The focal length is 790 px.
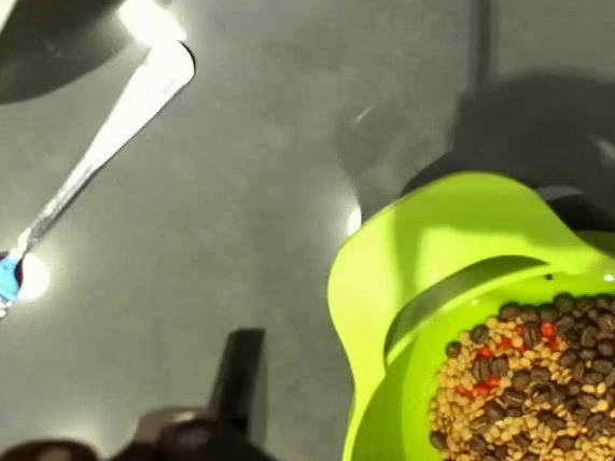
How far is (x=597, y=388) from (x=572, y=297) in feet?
0.15

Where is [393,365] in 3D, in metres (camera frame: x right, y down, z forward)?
(0.037, 0.059, 0.337)

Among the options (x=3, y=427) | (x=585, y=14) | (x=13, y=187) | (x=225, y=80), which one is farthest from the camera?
(x=3, y=427)

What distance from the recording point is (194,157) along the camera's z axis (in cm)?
35.5

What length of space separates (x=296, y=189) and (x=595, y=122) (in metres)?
0.13

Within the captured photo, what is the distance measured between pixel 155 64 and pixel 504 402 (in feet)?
0.72

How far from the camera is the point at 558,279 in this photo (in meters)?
0.35

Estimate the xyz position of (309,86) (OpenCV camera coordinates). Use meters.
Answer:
(0.001, -0.061, 0.341)

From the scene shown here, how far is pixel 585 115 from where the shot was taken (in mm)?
336

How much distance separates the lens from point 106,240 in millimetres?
371

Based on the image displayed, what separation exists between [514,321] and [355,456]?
0.11m

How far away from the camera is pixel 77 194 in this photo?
363mm

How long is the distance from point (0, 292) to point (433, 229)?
0.723ft

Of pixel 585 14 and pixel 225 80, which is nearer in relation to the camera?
pixel 585 14

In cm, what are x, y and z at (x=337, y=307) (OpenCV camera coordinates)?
(1.1, 2.8, 28.4)

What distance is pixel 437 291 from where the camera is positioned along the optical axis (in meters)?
0.29

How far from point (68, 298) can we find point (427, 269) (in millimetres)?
193

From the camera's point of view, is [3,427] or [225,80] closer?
[225,80]

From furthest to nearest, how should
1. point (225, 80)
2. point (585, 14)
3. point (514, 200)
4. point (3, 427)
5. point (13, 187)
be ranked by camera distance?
point (3, 427) → point (13, 187) → point (225, 80) → point (585, 14) → point (514, 200)

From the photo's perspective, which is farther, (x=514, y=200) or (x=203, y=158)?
(x=203, y=158)

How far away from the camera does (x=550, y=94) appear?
334 millimetres

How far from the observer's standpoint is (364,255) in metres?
0.28

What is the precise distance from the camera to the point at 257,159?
13.95 inches
